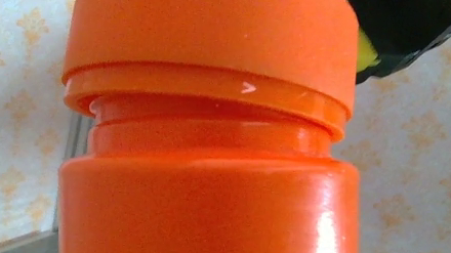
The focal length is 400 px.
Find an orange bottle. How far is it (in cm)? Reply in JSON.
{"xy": [207, 225], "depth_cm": 5.0}
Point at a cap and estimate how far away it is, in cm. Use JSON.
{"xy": [164, 17], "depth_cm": 5.3}
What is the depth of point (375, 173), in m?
0.593
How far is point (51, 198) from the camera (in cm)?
76.7
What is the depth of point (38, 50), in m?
0.630
